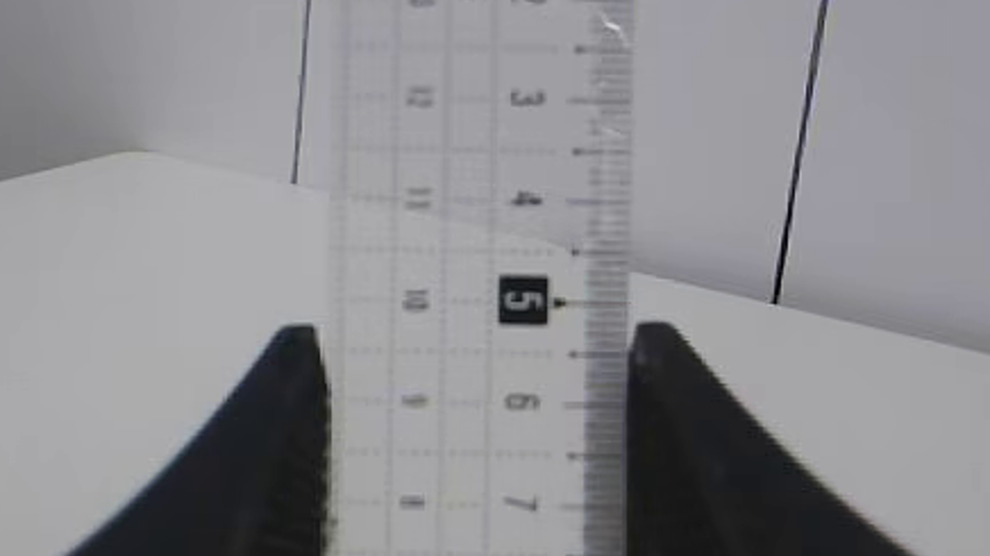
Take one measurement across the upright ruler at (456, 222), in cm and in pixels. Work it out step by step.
Actual size ≈ 3.1 cm
Edge pixels: (329, 220), (629, 226)
Size in the image = √((629 - 329)² + (226 - 220)²) = 300 px
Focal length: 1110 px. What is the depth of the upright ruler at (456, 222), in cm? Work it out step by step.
Depth = focal length · actual size / size in the image = 1110 · 3.1 / 300 = 11.5 cm
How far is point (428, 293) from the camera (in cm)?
11.0
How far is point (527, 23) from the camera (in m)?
0.109
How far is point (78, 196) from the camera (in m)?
0.853
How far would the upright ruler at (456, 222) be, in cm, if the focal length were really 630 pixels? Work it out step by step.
Depth = focal length · actual size / size in the image = 630 · 3.1 / 300 = 6.5 cm
